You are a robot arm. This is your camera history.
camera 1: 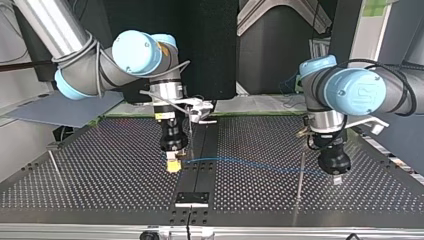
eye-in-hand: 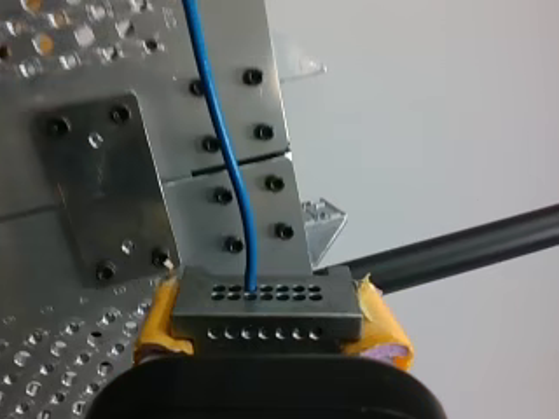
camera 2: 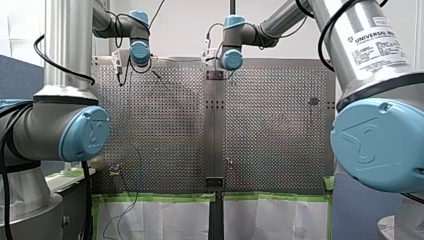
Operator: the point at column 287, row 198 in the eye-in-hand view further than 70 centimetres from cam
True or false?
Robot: false
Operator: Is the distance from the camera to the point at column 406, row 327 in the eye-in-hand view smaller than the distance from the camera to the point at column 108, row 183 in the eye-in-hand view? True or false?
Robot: false
